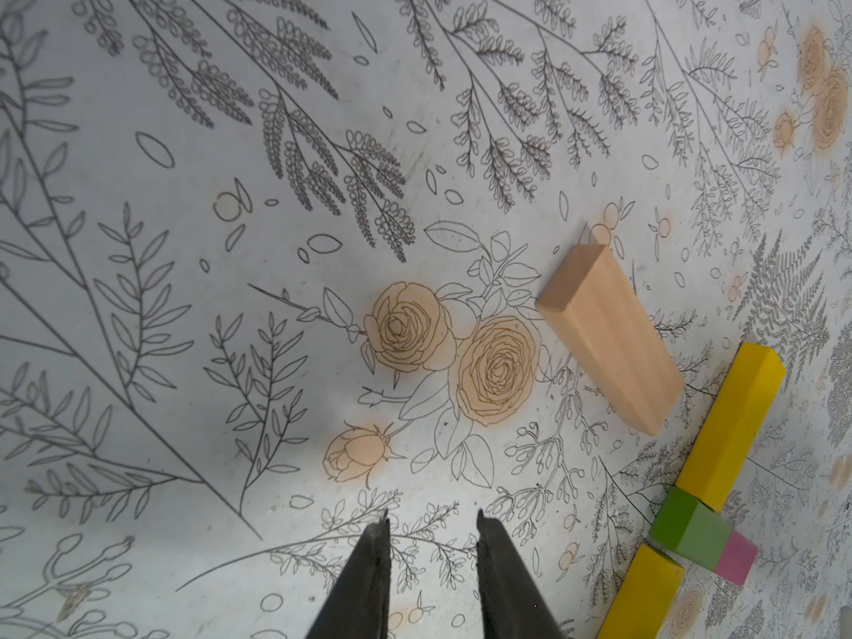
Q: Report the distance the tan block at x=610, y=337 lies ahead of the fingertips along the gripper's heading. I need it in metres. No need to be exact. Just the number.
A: 0.06
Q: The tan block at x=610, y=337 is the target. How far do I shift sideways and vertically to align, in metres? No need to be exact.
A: right: 0.07 and up: 0.02
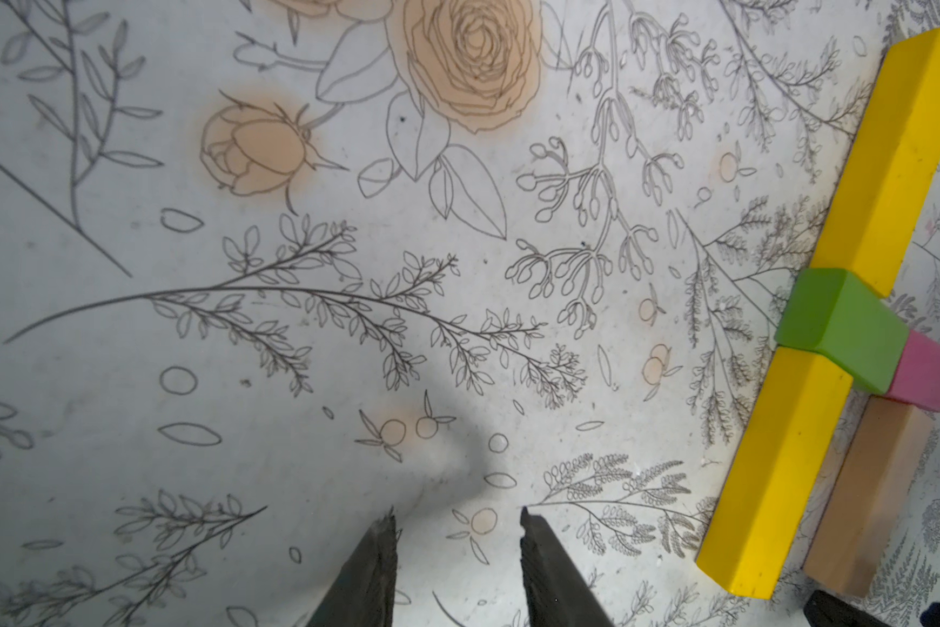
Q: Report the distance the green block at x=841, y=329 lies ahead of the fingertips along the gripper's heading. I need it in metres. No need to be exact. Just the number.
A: 0.06
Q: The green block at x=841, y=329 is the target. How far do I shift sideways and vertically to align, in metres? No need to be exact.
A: right: 0.15 and up: 0.03
